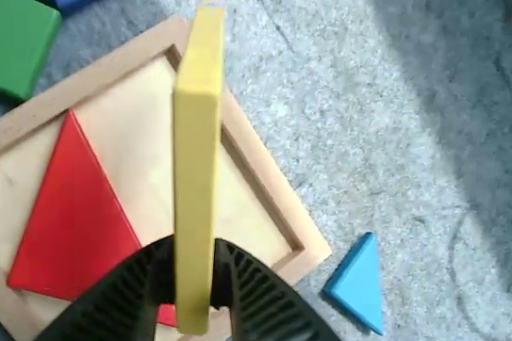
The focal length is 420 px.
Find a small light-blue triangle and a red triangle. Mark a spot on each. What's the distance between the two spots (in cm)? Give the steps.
Small light-blue triangle: pixel (357, 283), depth ≈ 19.2 cm
Red triangle: pixel (70, 215), depth ≈ 15.9 cm
Difference in the image plane ≈ 12.3 cm
Depth difference = 19.2 - 15.9 = 3.3 cm
Total distance = √(difference in the image plane² + depth difference²) = √(12.3² + 3.3²) = 12.7 cm
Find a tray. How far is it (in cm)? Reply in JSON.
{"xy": [279, 196], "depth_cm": 18.1}
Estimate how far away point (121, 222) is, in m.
0.164
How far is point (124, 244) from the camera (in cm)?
16.4
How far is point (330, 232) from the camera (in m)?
0.198
